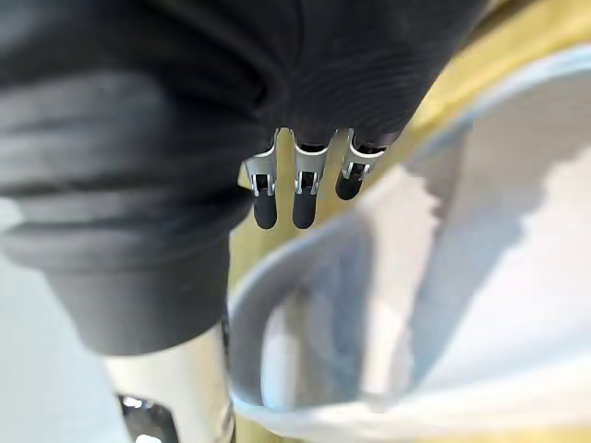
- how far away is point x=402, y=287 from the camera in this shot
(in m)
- 0.137 m
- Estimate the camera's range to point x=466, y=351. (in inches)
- 4.6 in
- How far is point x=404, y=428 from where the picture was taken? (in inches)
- 4.5 in
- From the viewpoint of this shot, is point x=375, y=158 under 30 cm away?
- Yes
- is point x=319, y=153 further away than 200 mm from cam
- No
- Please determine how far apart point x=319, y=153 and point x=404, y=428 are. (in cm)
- 11.7 cm
